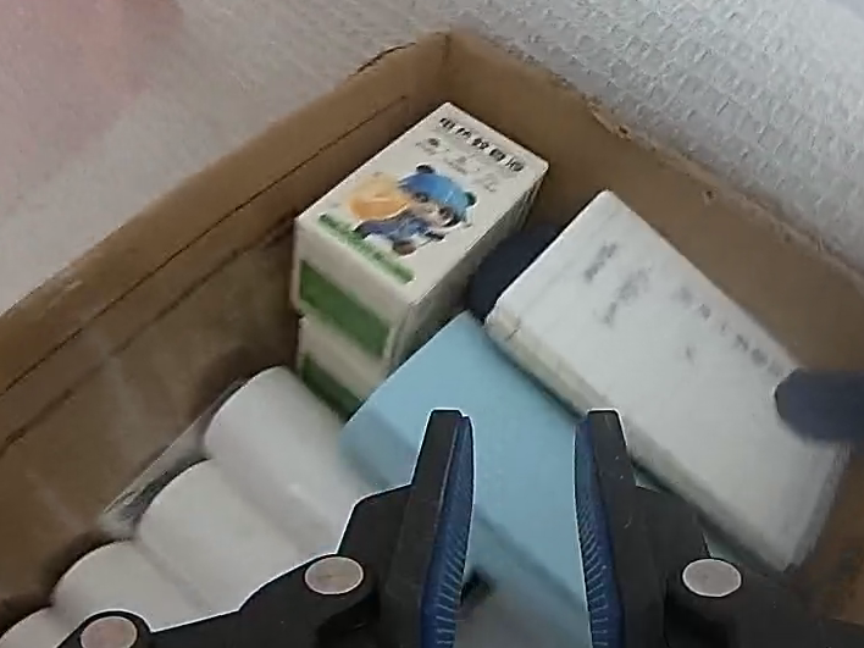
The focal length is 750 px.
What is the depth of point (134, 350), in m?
0.20
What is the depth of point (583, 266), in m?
0.25
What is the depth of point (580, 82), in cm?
26.8
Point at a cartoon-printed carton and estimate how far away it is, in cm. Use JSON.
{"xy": [386, 253], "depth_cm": 22.4}
